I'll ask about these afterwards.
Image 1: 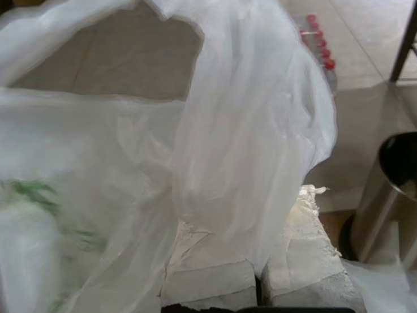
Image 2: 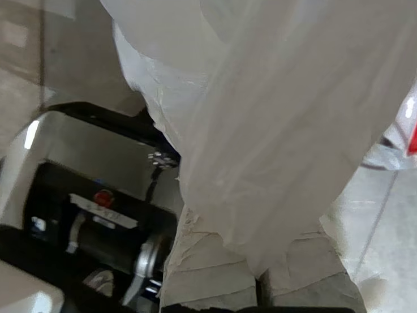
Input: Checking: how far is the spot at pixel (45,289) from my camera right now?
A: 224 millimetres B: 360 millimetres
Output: B
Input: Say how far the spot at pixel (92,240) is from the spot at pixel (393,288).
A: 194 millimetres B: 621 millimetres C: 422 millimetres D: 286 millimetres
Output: B
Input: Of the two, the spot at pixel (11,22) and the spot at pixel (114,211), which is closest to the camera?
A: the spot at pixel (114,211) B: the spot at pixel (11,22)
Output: A
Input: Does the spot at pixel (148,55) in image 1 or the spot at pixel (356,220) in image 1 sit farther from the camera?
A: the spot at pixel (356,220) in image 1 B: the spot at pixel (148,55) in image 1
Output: B
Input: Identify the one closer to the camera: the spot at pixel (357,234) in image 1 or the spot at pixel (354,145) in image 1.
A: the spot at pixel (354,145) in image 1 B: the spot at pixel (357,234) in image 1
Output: B
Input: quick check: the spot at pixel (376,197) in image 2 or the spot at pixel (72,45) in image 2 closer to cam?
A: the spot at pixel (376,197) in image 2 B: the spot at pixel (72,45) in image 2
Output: A
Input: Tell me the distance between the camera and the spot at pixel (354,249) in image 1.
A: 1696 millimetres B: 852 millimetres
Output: B
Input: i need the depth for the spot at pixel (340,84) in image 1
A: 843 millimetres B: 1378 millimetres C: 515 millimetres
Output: B
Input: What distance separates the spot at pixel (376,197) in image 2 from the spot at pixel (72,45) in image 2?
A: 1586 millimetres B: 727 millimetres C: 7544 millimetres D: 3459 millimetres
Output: B
